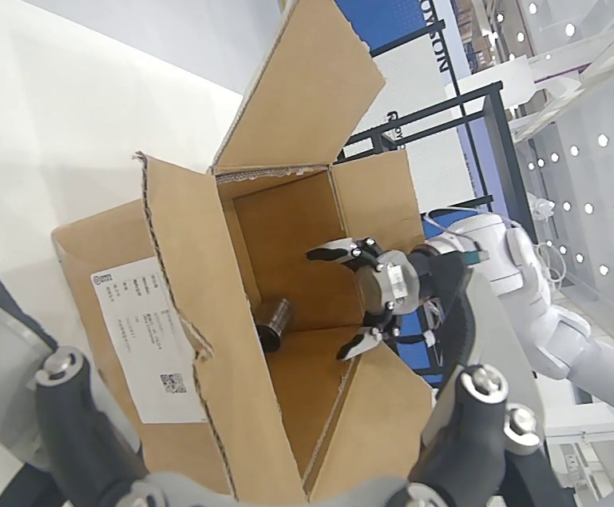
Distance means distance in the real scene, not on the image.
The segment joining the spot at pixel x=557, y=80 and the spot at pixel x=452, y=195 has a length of 3.07 m.
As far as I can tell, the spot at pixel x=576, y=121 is 5.56 m from the camera.
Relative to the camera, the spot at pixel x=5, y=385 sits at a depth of 0.07 m.
